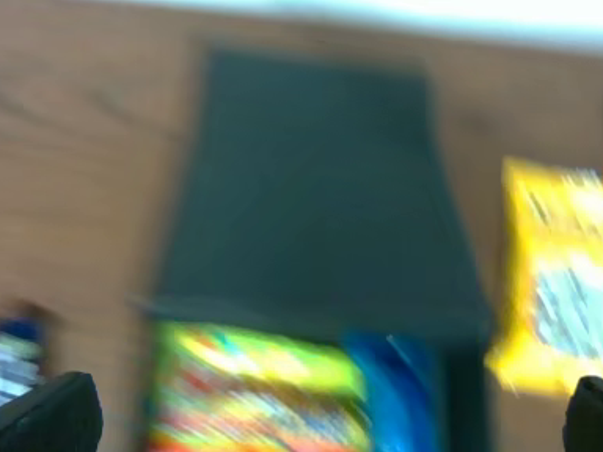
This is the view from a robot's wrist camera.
- depth reading for the spot at (33, 262): 35.1 cm
- depth reading for the spot at (368, 344): 32.5 cm
- depth reading for the spot at (374, 190): 36.0 cm
- depth reading for the spot at (278, 21): 44.3 cm
- depth reading for the spot at (62, 66): 40.5 cm
